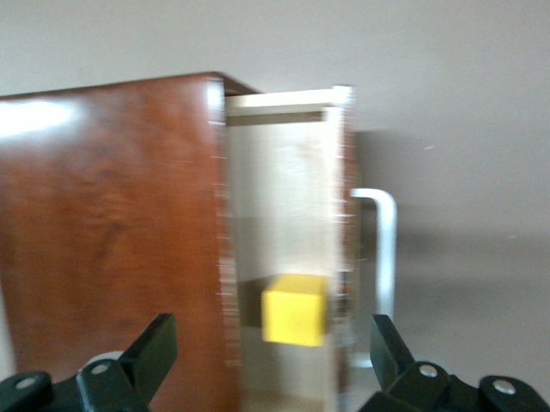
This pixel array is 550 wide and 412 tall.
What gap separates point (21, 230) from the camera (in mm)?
312

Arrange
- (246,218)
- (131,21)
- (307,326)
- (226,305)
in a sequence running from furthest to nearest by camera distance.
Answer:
(131,21) > (246,218) > (307,326) > (226,305)

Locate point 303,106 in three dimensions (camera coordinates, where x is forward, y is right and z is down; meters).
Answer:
(0.275, 0.022, -0.085)

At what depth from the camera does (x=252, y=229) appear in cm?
31.6

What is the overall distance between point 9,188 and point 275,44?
336 mm

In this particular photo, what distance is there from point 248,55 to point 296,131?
0.210m

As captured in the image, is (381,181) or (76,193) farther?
(381,181)

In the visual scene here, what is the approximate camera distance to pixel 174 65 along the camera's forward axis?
0.471 meters

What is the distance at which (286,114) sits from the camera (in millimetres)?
288

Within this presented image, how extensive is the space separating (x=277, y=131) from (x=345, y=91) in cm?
7.1

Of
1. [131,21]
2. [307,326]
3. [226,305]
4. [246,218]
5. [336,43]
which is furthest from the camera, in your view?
[131,21]

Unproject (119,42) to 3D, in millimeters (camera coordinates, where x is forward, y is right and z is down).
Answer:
(487, -233, -247)

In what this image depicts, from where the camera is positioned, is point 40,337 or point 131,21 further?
point 131,21

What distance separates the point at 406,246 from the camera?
42.7cm

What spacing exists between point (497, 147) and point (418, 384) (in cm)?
37.3

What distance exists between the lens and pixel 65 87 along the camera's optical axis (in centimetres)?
52.7

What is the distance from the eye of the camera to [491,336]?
1.370 ft

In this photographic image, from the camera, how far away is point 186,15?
45.3cm

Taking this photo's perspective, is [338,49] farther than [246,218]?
Yes

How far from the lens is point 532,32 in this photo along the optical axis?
13.87 inches

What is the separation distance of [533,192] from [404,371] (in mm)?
377

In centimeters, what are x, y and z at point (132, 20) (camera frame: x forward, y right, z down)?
(47.6, -20.9, -27.4)

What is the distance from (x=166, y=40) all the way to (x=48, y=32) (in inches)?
8.30
